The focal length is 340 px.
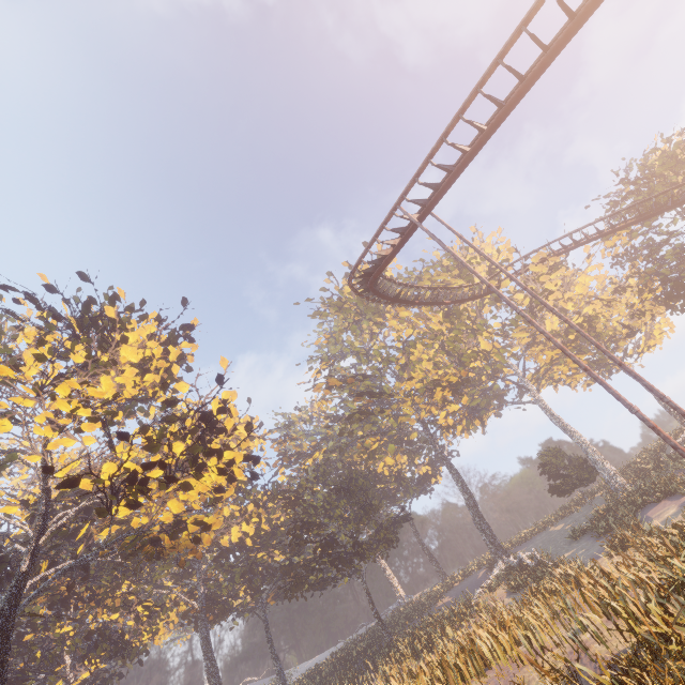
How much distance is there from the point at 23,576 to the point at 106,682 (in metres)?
31.0

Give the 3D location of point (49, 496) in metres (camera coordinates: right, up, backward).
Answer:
(-17.69, -9.28, -20.70)

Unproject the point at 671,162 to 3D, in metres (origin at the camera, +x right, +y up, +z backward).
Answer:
(27.33, 14.97, -28.44)

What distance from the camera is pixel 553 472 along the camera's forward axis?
34.8 m

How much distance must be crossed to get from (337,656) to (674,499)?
3812 centimetres

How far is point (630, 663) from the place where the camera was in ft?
24.6

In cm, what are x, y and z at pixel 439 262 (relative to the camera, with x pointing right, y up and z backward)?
(1179, 971, -4169)

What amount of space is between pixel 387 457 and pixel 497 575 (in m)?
18.7

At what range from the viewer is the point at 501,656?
12.2 metres

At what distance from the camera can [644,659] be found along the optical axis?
7.41 metres

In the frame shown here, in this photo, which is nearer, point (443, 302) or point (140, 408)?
point (140, 408)

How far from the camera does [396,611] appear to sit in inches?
1781

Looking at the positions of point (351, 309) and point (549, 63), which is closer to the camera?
point (549, 63)

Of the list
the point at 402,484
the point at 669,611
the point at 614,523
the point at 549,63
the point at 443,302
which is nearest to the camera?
the point at 669,611

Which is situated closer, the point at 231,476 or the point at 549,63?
the point at 549,63

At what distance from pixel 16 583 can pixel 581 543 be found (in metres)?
36.8

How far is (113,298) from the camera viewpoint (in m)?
22.7

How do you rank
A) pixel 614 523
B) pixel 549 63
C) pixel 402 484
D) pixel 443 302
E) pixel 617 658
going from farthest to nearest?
1. pixel 402 484
2. pixel 443 302
3. pixel 614 523
4. pixel 549 63
5. pixel 617 658

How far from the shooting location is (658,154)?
31641 mm

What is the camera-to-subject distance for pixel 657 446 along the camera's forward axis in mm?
34844

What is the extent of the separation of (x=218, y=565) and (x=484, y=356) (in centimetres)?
3874

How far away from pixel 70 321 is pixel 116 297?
369cm

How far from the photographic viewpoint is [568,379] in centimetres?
3788
